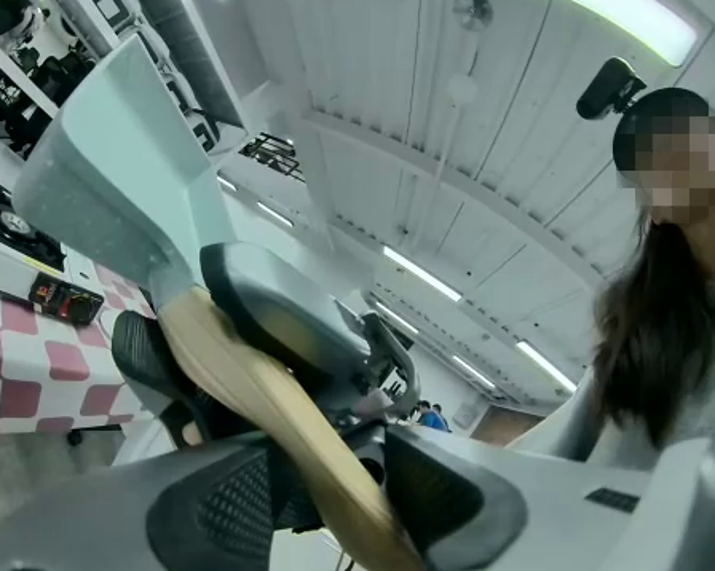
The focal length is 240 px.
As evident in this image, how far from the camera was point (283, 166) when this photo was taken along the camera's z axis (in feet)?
16.096

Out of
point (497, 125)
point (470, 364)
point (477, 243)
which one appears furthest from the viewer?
point (470, 364)

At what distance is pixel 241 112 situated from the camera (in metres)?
1.421

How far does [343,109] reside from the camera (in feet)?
7.319

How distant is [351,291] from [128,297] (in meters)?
4.385

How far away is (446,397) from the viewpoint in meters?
4.981

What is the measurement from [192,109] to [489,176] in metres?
2.290

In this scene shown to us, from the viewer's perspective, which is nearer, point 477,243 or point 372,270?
point 477,243

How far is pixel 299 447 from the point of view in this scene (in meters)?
0.072

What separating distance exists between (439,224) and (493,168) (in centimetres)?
104.9

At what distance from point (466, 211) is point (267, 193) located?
4.123 m

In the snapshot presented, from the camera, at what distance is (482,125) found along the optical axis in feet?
5.090

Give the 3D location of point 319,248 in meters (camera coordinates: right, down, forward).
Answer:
(-0.780, -0.795, 5.013)

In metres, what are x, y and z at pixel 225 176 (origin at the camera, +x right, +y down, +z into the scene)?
(-3.118, -2.717, 5.173)

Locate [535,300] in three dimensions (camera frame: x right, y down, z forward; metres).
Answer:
(2.170, 0.139, 2.598)

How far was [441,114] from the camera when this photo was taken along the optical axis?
66.69 inches

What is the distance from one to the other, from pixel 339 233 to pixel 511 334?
3.467 meters

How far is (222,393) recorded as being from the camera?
3.02 inches

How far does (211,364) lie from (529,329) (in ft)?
13.199

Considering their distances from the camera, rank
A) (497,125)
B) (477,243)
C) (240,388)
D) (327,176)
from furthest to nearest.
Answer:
1. (327,176)
2. (477,243)
3. (497,125)
4. (240,388)

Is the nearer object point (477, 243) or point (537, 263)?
point (537, 263)

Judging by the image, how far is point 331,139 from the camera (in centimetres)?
272.0

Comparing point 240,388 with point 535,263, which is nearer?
point 240,388
